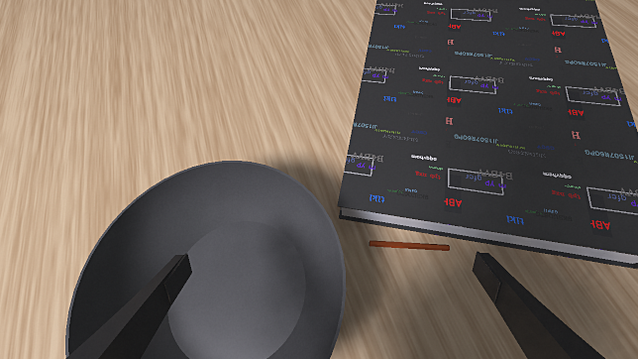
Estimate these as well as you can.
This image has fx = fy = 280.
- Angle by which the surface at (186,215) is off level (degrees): 51
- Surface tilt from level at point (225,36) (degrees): 0
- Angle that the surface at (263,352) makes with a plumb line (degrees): 90
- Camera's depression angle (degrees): 64
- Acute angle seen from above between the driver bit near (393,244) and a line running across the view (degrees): 5
